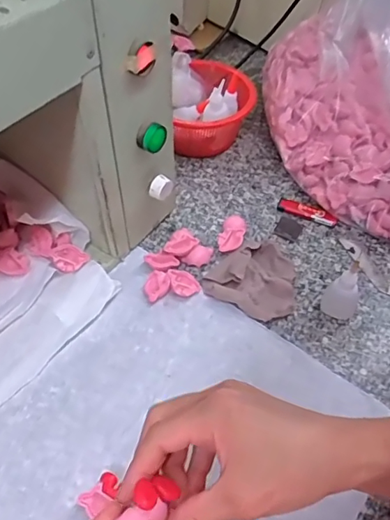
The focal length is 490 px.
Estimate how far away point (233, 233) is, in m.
0.564
